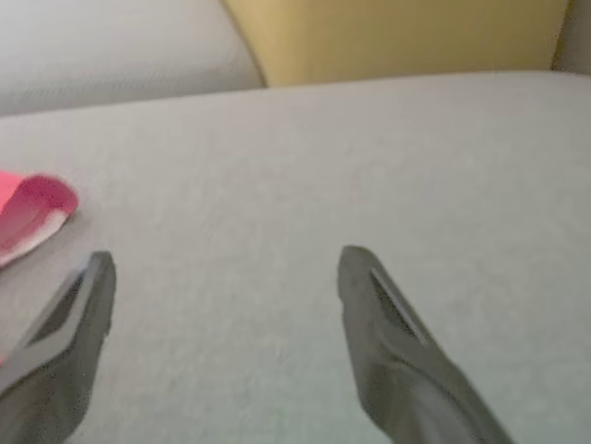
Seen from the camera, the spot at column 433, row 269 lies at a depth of 10.5 inches.
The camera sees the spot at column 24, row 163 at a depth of 13.6 inches.
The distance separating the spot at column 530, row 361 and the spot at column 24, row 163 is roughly 12.1 inches.
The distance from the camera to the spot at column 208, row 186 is 12.7 inches.
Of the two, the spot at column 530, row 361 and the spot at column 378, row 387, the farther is the spot at column 530, row 361.
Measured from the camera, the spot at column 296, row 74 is 24.6 inches away.
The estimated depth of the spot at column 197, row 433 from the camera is 7.8 inches.
